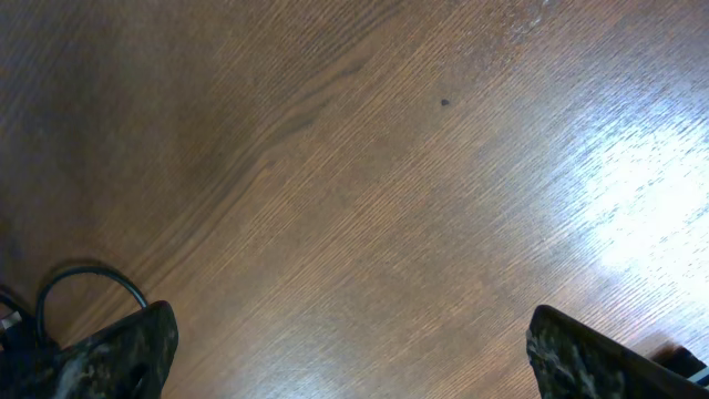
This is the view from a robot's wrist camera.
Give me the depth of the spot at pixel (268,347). 31.2 centimeters
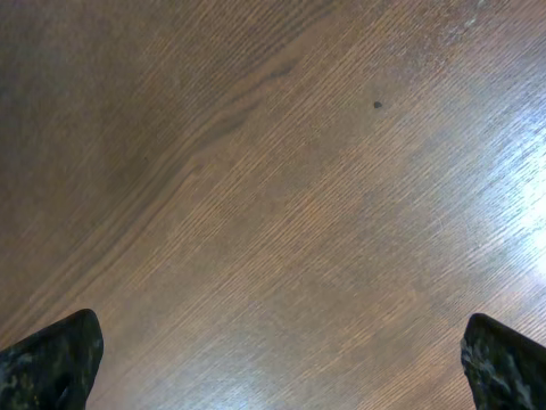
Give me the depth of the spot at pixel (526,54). 22.9 centimeters
